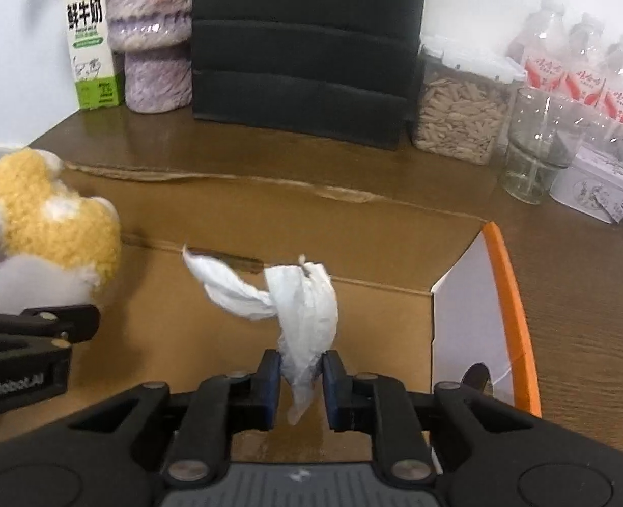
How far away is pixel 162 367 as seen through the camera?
7.90 inches

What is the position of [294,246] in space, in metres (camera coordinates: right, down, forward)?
(-0.011, -0.005, 0.246)

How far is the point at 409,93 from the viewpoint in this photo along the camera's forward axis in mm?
367

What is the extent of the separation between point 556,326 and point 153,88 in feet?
1.697

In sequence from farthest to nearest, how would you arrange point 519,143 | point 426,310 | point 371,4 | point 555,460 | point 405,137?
point 405,137
point 519,143
point 371,4
point 426,310
point 555,460

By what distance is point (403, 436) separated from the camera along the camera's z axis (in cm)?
6.6

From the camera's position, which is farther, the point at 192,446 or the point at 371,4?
the point at 371,4

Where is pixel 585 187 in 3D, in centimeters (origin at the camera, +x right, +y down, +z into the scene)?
(31.8, -8.0, 35.2)

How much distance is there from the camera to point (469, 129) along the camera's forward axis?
382 mm

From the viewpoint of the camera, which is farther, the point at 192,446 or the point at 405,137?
the point at 405,137

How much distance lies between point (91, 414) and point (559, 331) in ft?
0.964

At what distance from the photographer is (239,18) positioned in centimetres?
35.6

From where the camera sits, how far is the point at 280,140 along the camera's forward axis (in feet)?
1.357

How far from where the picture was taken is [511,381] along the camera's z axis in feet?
0.452

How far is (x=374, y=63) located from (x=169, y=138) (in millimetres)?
245

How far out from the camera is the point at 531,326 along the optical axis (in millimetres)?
242

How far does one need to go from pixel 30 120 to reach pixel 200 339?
0.805m
